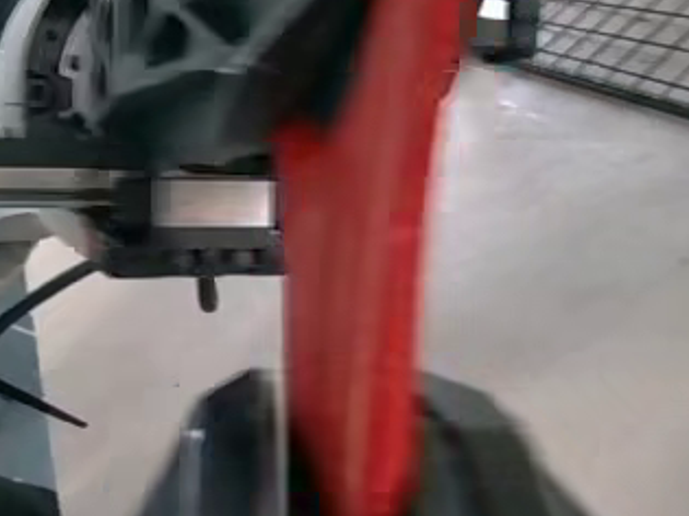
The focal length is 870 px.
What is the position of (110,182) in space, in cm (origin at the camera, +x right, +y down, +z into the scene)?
(-3.8, -1.2, 13.7)

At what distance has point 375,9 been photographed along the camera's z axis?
66mm

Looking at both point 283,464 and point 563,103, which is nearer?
point 283,464

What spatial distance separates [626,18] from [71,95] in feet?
0.674

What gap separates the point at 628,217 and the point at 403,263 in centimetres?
19.2

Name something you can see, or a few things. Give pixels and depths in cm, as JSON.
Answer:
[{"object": "red strip", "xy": [368, 230], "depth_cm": 6.6}]

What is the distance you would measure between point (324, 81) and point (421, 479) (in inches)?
1.32

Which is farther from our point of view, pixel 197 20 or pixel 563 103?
pixel 563 103

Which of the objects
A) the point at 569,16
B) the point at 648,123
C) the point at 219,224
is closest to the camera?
the point at 219,224

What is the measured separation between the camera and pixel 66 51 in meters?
0.158

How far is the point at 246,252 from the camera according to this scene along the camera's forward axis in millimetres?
157

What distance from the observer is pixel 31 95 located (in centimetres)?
16.0

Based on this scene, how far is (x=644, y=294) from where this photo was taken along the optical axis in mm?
224

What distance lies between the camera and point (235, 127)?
81 millimetres

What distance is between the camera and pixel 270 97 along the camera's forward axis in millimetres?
77

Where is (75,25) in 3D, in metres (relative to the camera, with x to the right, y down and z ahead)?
(-0.050, -0.043, 0.158)

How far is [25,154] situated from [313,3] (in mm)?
74

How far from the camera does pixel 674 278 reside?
0.726 feet
